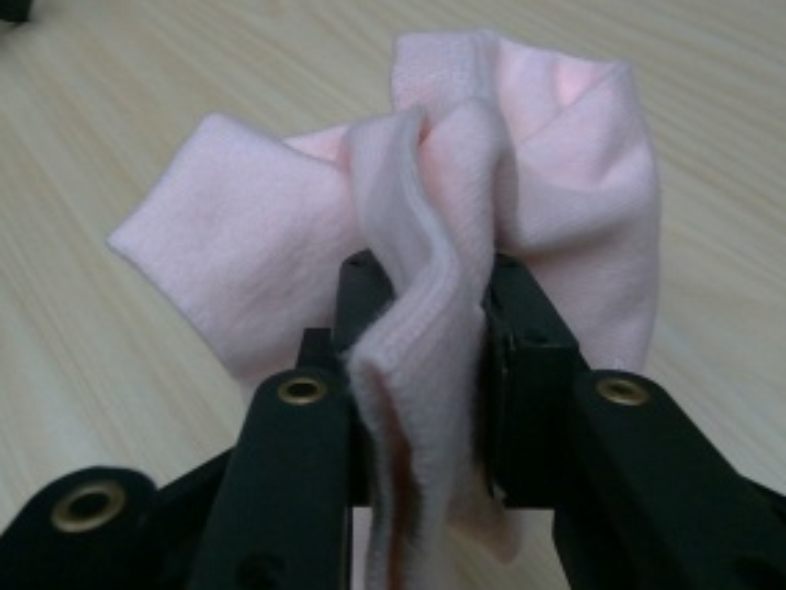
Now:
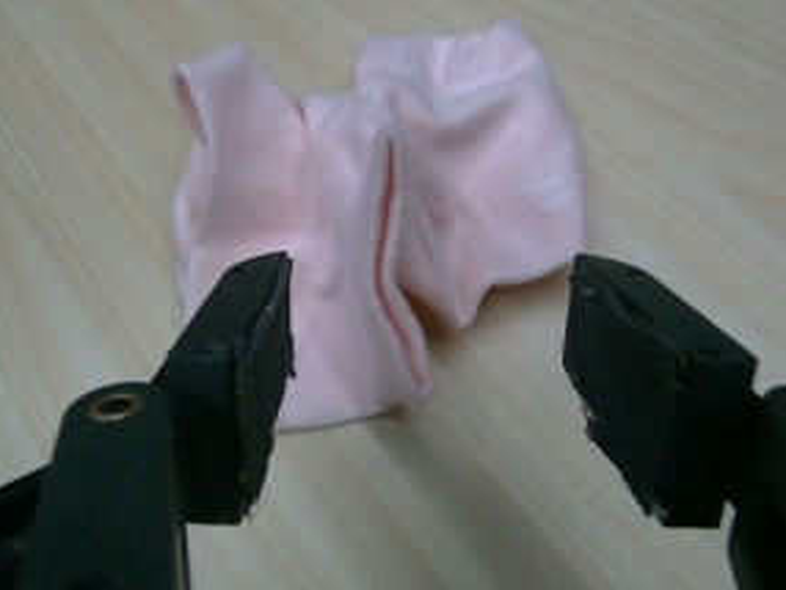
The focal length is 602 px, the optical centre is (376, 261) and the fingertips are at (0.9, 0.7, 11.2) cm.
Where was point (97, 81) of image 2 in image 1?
[76, 165]
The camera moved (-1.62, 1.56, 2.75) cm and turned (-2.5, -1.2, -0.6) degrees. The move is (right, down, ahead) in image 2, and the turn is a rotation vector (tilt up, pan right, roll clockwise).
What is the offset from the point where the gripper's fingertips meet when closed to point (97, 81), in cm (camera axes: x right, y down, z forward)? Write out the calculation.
Match in image 1: (76, 165)
Lens distortion: small
Without the rotation = (76, 165) rotated by (2.5, 1.2, 0.6) degrees = (90, 136)
Parallax in y = 136 - 81 = 55 px
Pixels from centre = 136 - 261 = -125 px
Depth = (focal length · move down - pixels from centre · move ahead) / parallax = (602 · 1.56 - (-125) · 2.75) / 55 = (939.12 - (-343.75)) / 55 = 1282.87 / 55 = 23.3 cm
Right of the camera = (x - centre x) · depth / focal length = (97 - 376) · 23.3 / 602 = -10.8 cm
Down from the camera = (y - centre y) · depth / focal length = (81 - 261) · 23.3 / 602 = -7.0 cm
From the fingertips = (right, down, depth) - fingertips = (-10.8, -7.0, 23.3) - (0.9, 0.7, 11.2) = (-11.7, -7.7, 12.1) cm
Would closing now pinch that exact spot? no
